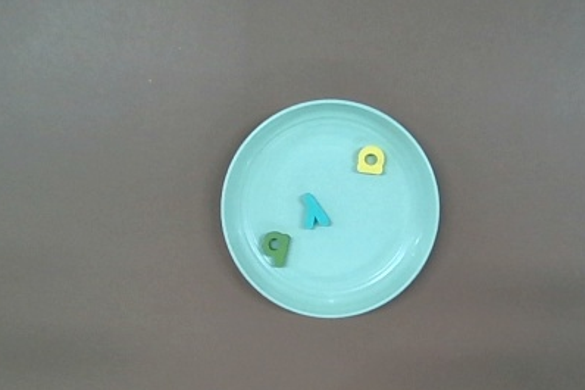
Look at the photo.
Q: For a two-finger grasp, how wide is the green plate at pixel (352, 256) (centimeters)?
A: 19.9 cm.
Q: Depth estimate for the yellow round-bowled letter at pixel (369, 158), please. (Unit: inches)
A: 20.6 in.
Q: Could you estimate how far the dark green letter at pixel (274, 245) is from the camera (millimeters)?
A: 544 mm.
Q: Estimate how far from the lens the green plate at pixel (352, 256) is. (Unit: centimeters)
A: 54.9 cm.
